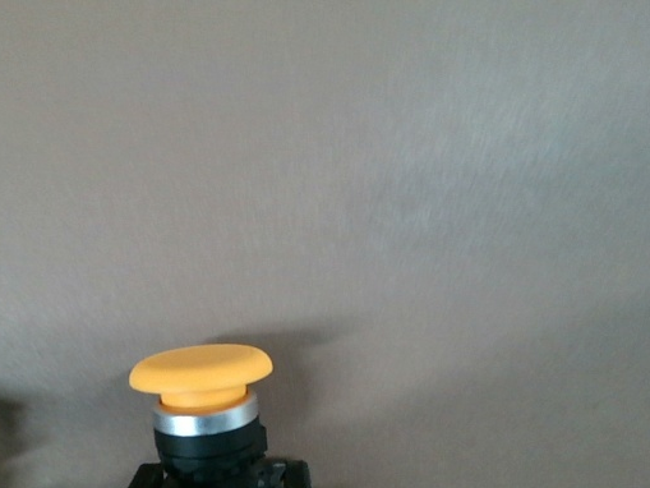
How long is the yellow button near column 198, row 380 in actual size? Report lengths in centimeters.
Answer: around 3.8 centimeters
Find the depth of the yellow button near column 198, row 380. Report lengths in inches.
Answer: around 5.1 inches
